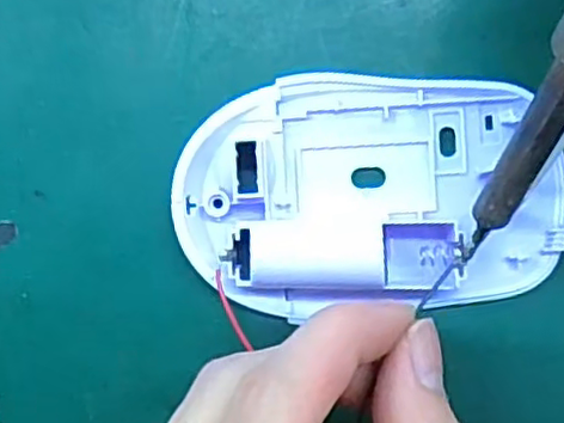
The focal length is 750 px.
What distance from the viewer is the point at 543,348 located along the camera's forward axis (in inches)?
7.78

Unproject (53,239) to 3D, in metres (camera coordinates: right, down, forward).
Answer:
(-0.061, 0.008, 0.199)

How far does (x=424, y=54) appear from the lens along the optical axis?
0.646 feet

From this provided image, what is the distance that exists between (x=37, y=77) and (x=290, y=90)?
0.068 metres

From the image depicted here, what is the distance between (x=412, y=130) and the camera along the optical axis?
0.644 feet

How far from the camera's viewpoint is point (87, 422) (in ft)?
0.646

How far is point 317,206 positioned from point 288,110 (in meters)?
0.026

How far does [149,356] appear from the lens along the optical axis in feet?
0.647

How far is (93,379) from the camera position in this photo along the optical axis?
7.79 inches

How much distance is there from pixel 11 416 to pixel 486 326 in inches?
5.01

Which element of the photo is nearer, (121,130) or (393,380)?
(393,380)

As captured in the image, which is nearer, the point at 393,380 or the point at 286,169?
the point at 393,380

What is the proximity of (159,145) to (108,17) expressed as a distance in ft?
0.121

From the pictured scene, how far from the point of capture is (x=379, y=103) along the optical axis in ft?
0.642

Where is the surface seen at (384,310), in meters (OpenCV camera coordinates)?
(0.022, 0.022, 0.166)

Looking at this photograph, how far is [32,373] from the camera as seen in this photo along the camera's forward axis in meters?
0.199

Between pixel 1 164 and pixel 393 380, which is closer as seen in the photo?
pixel 393 380

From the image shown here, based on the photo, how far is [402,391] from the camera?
0.164 metres

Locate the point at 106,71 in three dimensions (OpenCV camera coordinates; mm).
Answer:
(-47, -37, 199)

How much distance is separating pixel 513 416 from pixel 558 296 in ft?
0.108

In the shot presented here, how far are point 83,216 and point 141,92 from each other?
3.7cm
